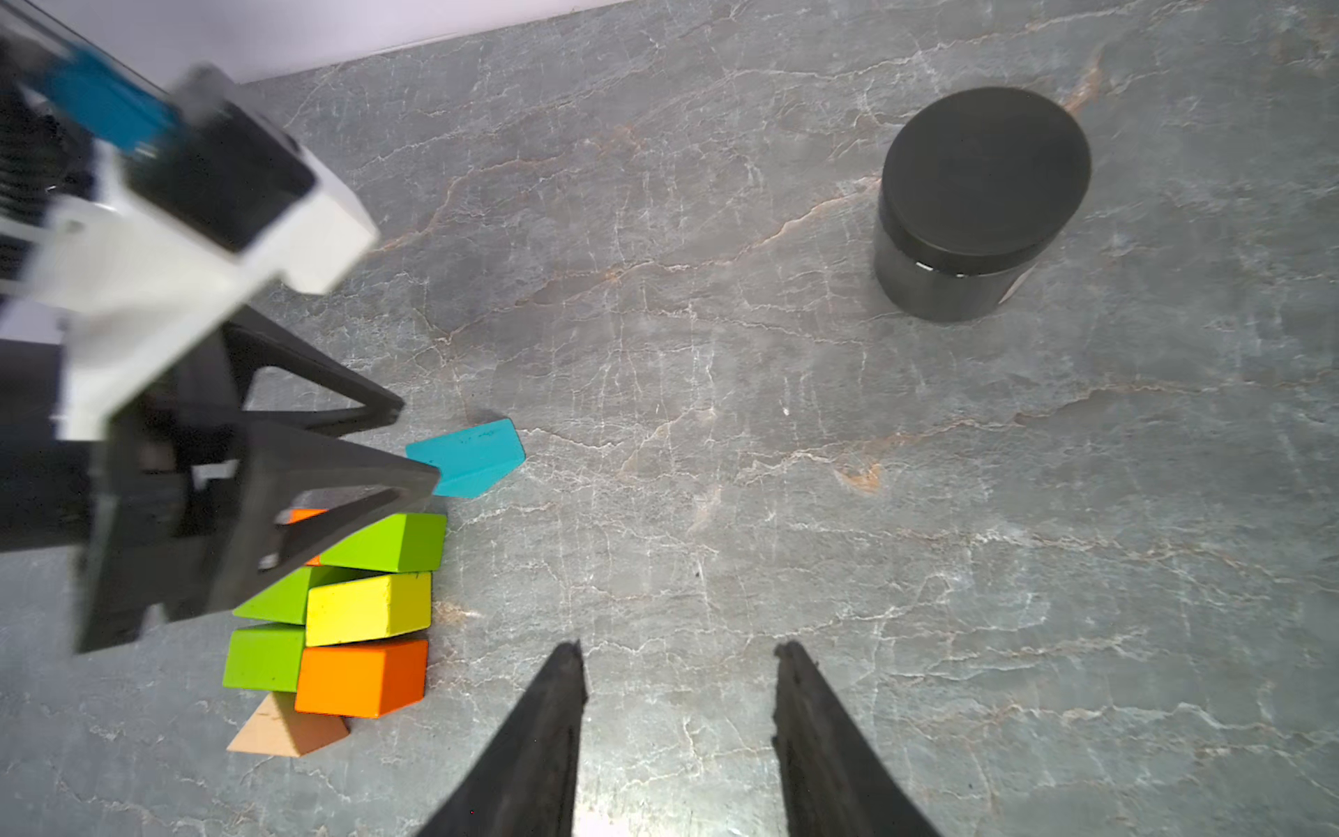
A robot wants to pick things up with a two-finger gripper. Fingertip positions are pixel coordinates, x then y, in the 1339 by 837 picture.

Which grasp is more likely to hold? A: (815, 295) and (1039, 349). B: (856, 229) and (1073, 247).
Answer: B

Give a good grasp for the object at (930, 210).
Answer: [[859, 195], [1079, 248]]

